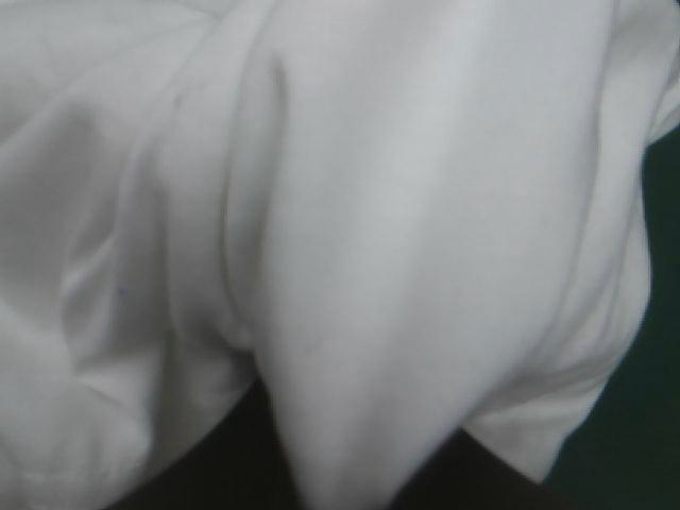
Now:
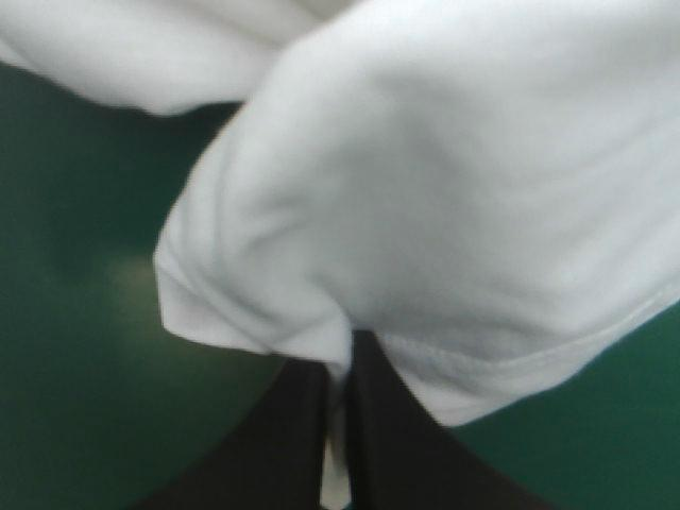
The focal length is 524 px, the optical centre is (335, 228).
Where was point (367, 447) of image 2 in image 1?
on the gripper
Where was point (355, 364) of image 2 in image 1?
on the gripper
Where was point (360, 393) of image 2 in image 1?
on the gripper
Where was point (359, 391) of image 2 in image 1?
on the gripper
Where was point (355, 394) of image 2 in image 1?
on the gripper
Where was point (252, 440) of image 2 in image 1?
on the gripper
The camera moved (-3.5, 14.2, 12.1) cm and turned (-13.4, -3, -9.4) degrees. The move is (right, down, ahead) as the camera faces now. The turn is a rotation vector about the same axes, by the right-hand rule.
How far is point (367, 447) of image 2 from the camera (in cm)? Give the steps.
In image 1: it moves with the camera, so can't triangulate
Estimated depth: about 7.3 cm
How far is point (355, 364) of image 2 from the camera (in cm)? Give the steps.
In image 1: it moves with the camera, so can't triangulate
Estimated depth: about 9.8 cm
